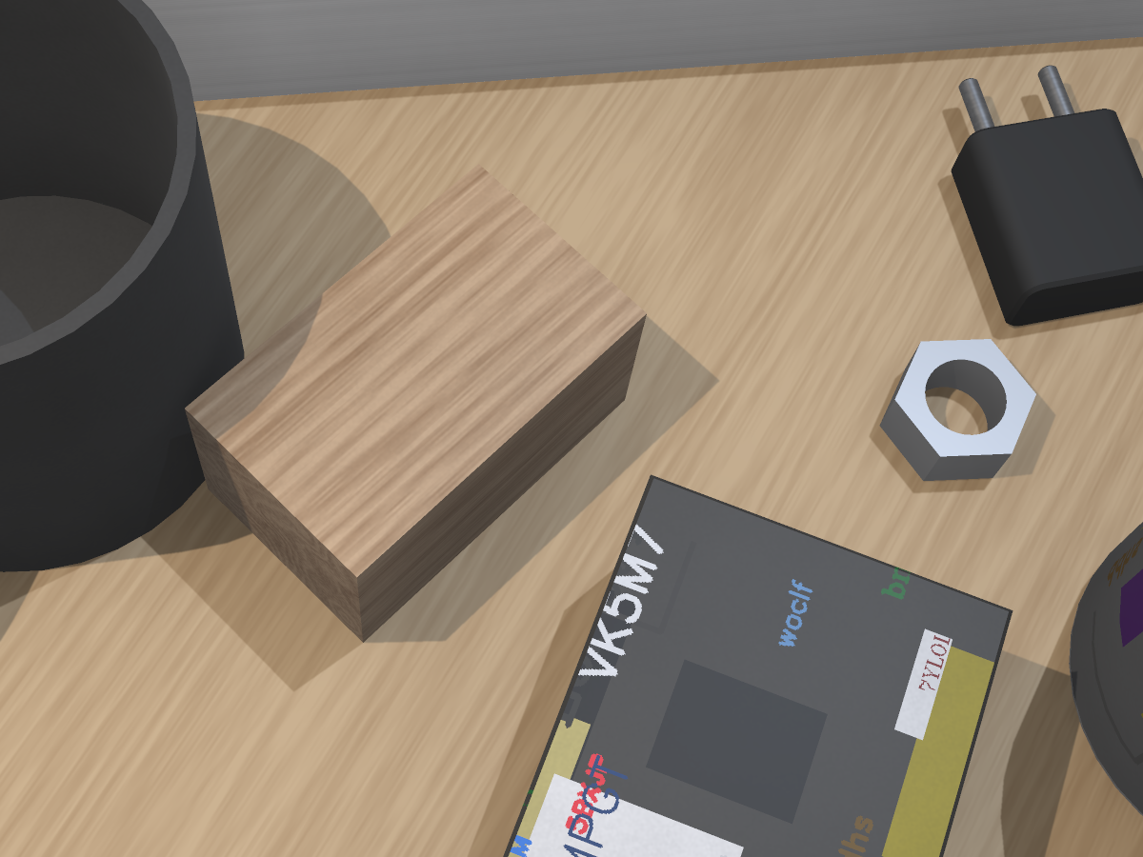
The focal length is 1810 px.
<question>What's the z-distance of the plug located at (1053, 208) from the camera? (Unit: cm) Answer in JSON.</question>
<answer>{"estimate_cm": 38.2}</answer>
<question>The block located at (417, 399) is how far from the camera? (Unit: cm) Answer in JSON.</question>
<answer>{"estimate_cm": 33.0}</answer>
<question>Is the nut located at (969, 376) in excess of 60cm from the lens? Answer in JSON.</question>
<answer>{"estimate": false}</answer>
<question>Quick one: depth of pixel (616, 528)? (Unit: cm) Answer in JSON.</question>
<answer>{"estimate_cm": 36.6}</answer>
